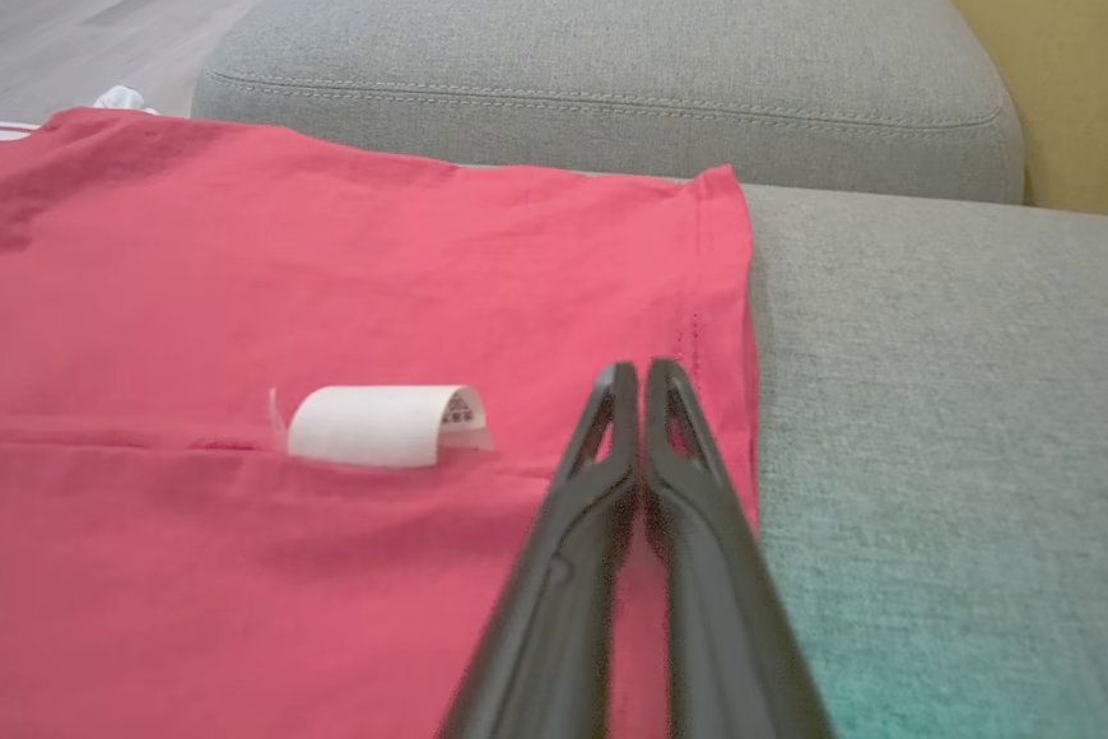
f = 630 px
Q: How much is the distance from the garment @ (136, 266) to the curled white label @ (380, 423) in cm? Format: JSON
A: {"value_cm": 10.6}
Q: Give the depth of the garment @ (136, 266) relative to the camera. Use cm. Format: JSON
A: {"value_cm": 16.1}
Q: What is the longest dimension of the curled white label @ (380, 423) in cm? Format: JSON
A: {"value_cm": 3.5}
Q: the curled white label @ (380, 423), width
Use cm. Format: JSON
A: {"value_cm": 1.4}
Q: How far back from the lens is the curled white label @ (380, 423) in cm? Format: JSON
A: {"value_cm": 10.9}
